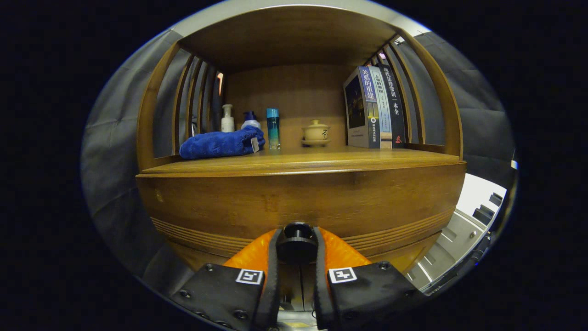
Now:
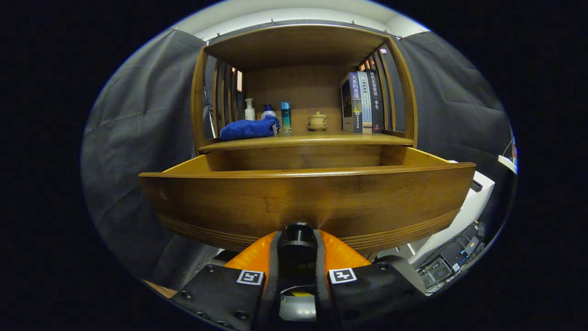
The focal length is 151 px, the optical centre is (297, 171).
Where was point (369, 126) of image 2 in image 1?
[388, 138]
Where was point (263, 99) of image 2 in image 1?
[247, 106]
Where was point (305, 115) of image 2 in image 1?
[298, 126]
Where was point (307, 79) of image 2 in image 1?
[301, 81]
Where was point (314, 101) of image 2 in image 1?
[310, 108]
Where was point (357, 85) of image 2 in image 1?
[369, 82]
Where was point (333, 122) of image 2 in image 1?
[335, 134]
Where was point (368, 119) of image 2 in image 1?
[387, 129]
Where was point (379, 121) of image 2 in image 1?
[401, 131]
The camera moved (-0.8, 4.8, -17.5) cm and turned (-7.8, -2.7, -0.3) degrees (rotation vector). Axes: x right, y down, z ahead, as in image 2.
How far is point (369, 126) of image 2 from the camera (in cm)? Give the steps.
Same point in image 1: (388, 138)
Lens distortion: too large to triangulate
Depth ≈ 47.2 cm
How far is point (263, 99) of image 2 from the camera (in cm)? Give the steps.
Same point in image 1: (247, 106)
Lens distortion: too large to triangulate
Depth ≈ 65.8 cm
